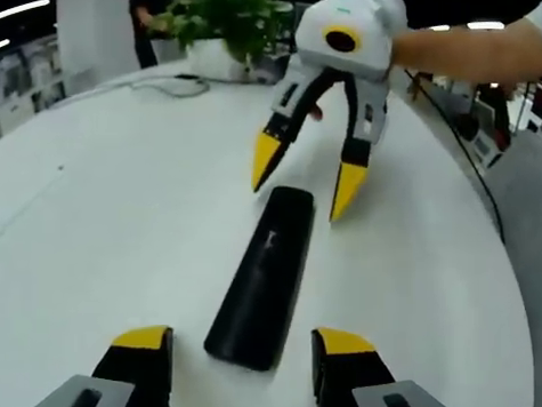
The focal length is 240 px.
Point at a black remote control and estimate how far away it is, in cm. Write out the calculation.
Location: (263, 277)
Edges: (238, 267), (299, 287)
Apparent size = sqrt((299 - 238)**2 + (287 - 267)**2) = 64 px
Actual size ~ 4.2 cm
Distance = focal length * actual size / apparent size = 240 * 4.2 / 64 = 15.8 cm
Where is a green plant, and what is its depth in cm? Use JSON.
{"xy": [227, 18], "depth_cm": 44.6}
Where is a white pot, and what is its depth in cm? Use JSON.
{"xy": [210, 58], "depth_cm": 58.5}
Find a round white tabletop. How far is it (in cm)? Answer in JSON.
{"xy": [73, 245], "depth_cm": 17.4}
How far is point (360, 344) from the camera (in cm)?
8.2
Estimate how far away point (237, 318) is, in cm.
12.8
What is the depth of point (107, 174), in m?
0.26
